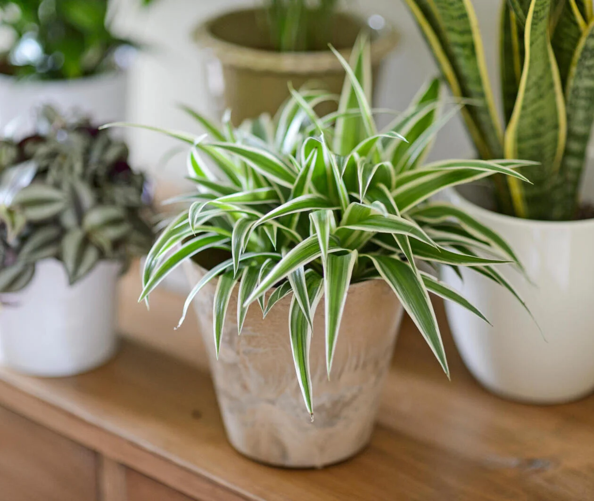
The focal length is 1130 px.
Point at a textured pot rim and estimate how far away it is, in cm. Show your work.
Pixel: (285, 58)
Edge pixels: (194, 40), (389, 52)
Size in pixels = sqrt((389 - 194)^2 + (52 - 40)^2) = 195 px
Real size ≈ 16.8 cm
Distance from the camera = focal length * real size / size in pixels = 1130 * 16.8 / 195 = 97.4 cm
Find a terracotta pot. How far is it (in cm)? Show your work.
Pixel: (276, 382)
Edge pixels: (217, 391), (390, 361)
Size in pixels = sqrt((390 - 217)^2 + (391 - 361)^2) = 176 px
Real size ≈ 12.2 cm
Distance from the camera = focal length * real size / size in pixels = 1130 * 12.2 / 176 = 78.3 cm
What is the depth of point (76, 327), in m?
0.910
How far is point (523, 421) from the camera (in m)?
0.876
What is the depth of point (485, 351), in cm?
87.7
